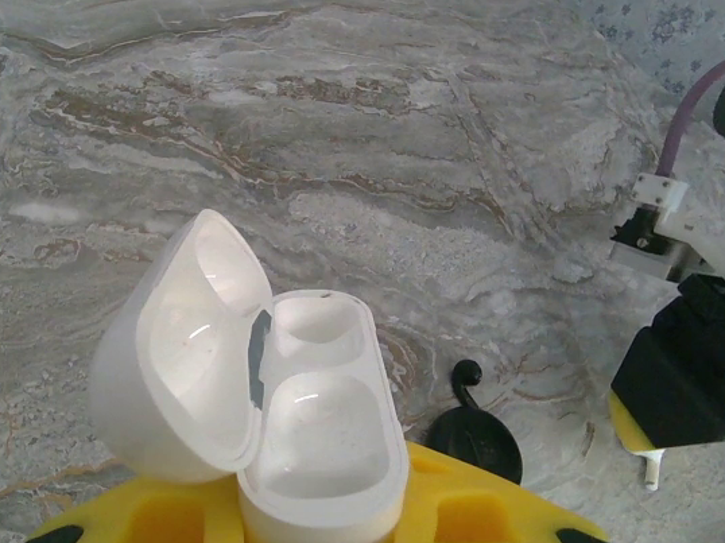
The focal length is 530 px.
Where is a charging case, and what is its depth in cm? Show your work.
Position in the image: (317, 443)
Edges: (135, 291), (399, 513)
Size in pixels = sqrt((399 - 135)^2 + (513 - 291)^2) = 345 px
Physical size: about 4.3 cm
Depth = focal length * physical size / size in pixels = 530 * 4.3 / 345 = 6.6 cm
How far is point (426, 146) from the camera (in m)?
0.40
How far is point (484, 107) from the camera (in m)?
0.46
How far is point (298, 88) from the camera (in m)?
0.40
